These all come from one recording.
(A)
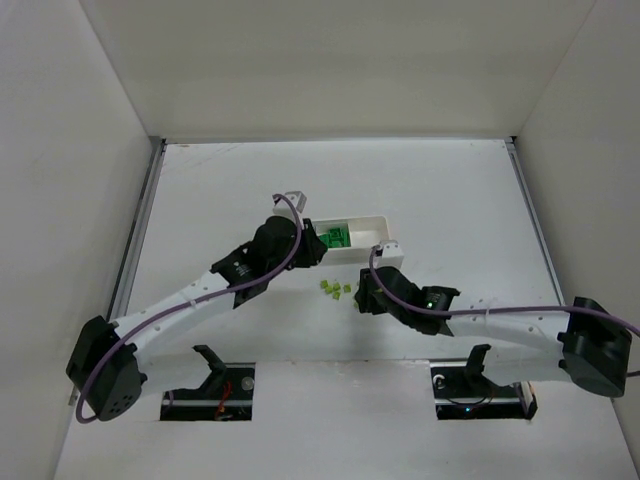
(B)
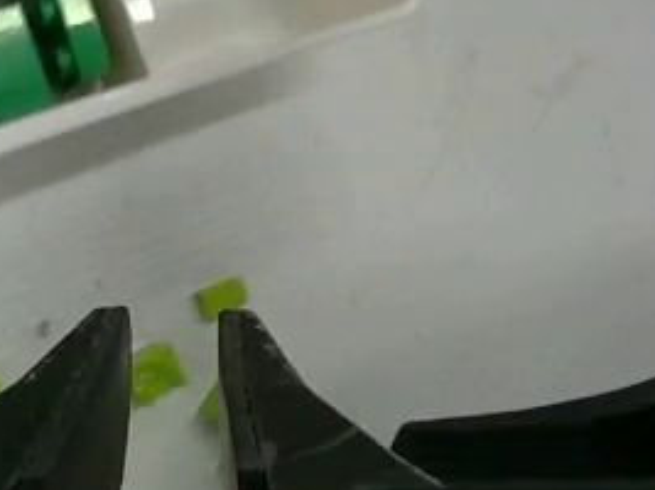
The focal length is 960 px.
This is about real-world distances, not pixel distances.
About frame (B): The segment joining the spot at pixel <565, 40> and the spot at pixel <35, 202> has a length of 26.5 centimeters.
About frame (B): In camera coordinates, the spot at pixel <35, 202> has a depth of 30.5 centimeters.
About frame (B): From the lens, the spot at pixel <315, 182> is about 36.8 centimeters away.
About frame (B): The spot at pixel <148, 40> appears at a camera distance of 33.0 centimeters.
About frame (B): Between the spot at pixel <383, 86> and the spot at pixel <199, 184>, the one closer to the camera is the spot at pixel <199, 184>.
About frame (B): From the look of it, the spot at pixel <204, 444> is 33.3 centimeters from the camera.
